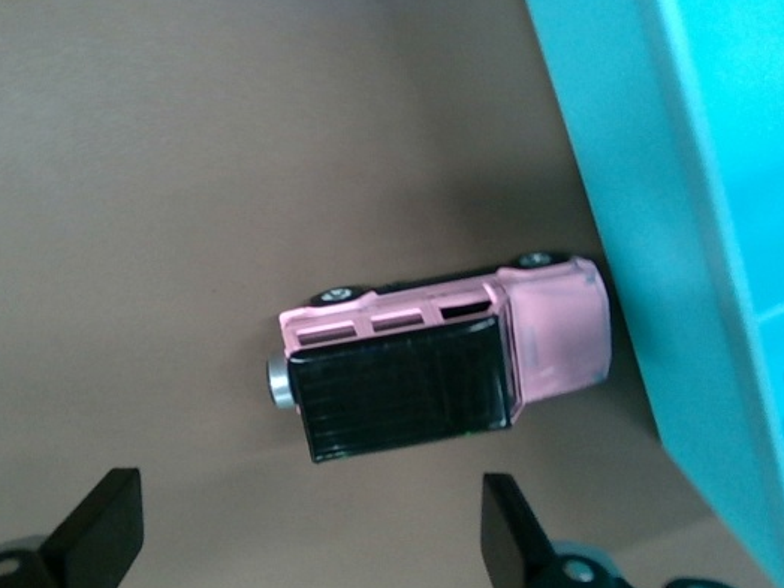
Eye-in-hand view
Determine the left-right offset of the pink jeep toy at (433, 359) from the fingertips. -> Right by 1.4 in
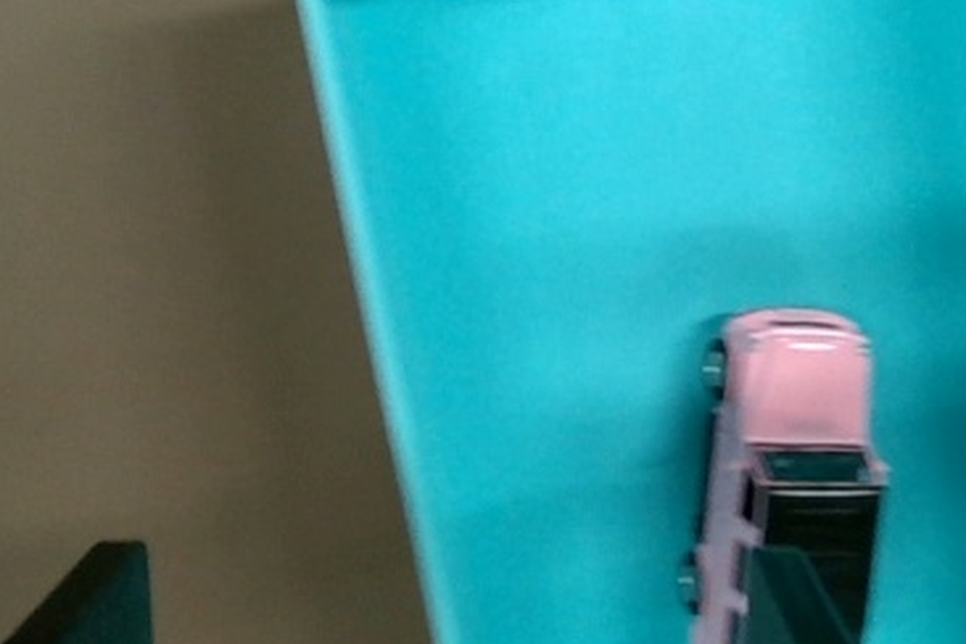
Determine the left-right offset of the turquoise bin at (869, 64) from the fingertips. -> Right by 5.1 in
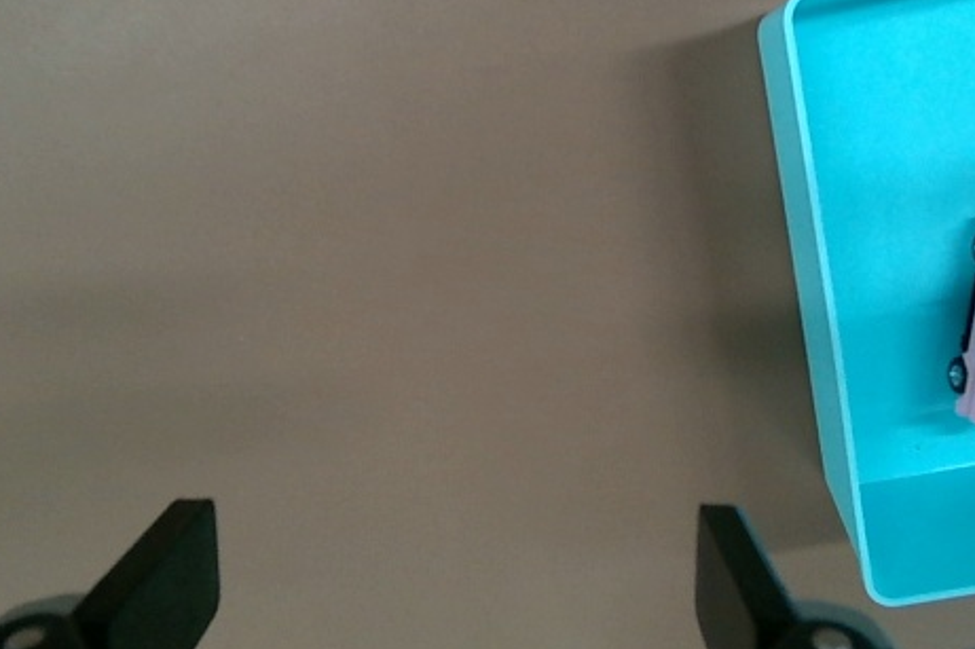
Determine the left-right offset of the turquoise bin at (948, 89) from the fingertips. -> Right by 10.5 in
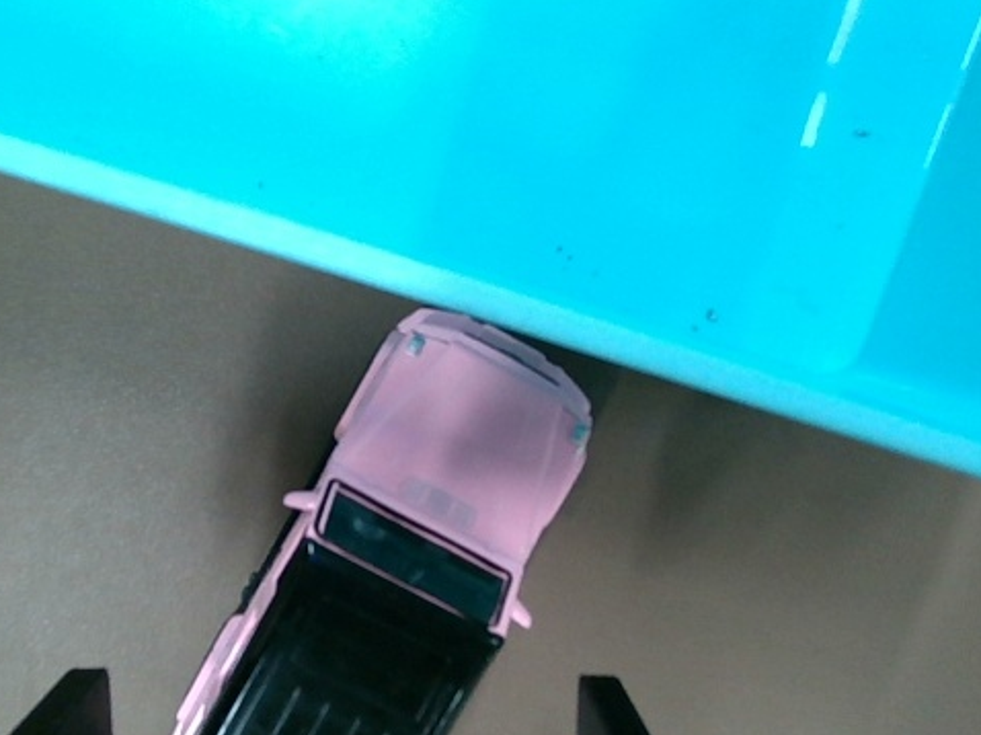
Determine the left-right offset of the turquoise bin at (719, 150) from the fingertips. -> Right by 3.2 in
